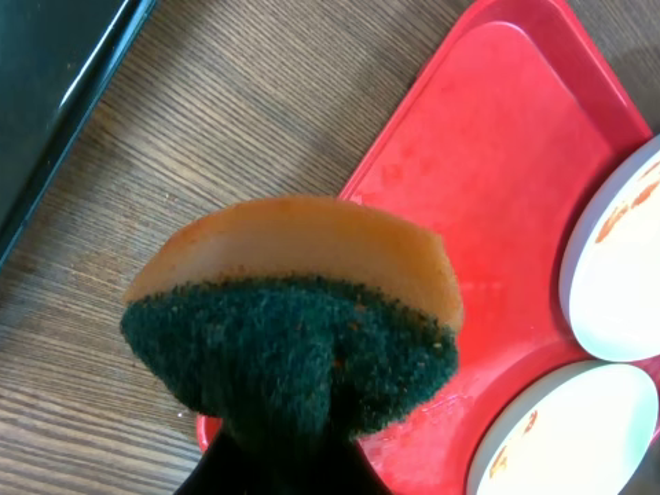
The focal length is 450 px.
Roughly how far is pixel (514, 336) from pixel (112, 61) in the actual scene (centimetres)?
29.2 centimetres.
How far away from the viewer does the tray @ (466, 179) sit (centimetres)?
25.6 centimetres.
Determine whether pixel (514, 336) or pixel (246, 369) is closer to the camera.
Pixel (246, 369).
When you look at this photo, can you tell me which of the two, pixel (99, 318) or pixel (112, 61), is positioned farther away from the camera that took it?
Pixel (99, 318).
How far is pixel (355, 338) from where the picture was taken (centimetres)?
6.9 centimetres.
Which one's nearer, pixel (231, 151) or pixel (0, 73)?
Pixel (0, 73).
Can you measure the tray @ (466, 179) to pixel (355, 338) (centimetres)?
20.8 centimetres.
